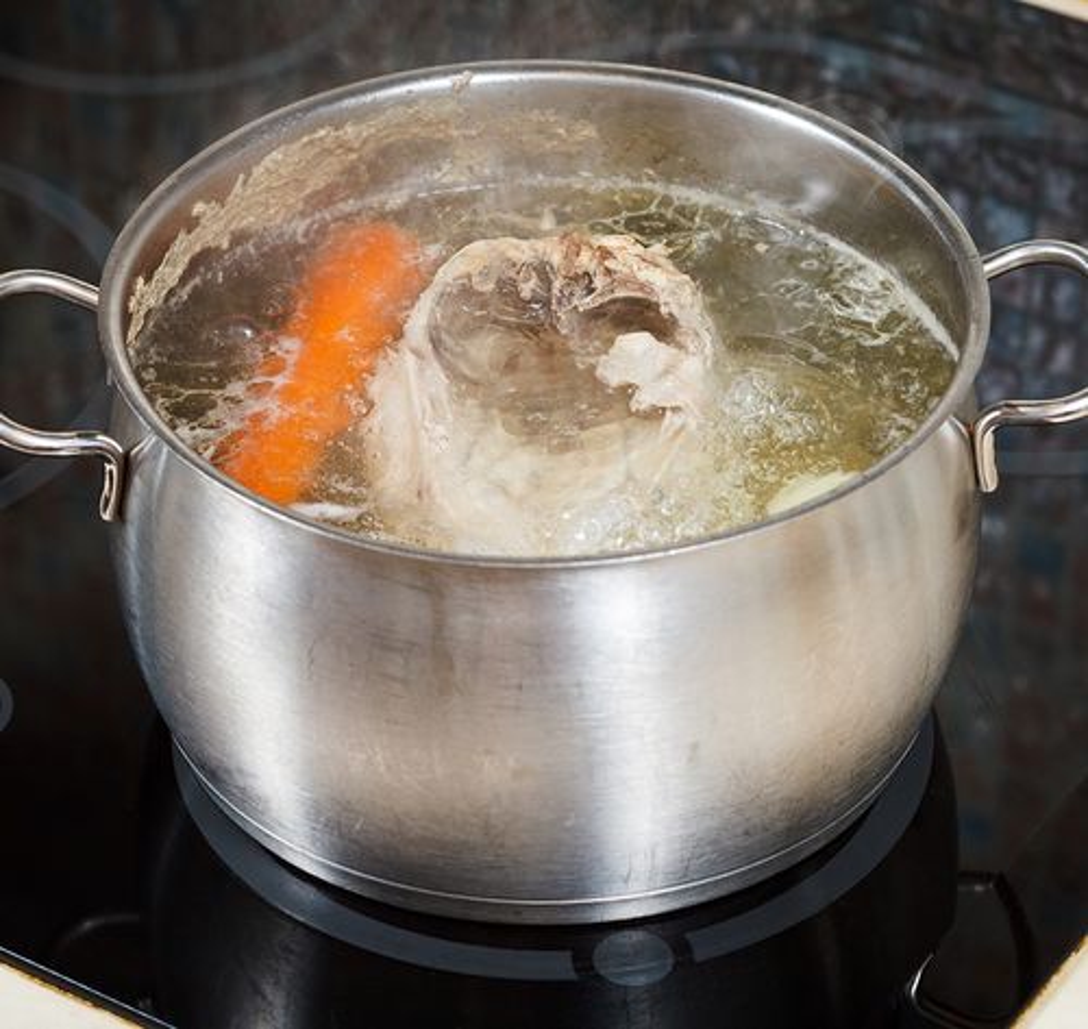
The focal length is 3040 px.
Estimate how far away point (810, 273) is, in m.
0.83
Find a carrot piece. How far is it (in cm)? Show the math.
Position in the image: (327, 357)
Edges: (255, 492), (392, 225)
Apparent size = √((392 − 255)² + (492 − 225)²) = 300 px
Real size ≈ 7.9 cm
Distance = focal length × real size ÷ apparent size = 3040 × 7.9 ÷ 300 = 80.1 cm
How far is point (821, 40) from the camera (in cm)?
98.5
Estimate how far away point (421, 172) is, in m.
0.85
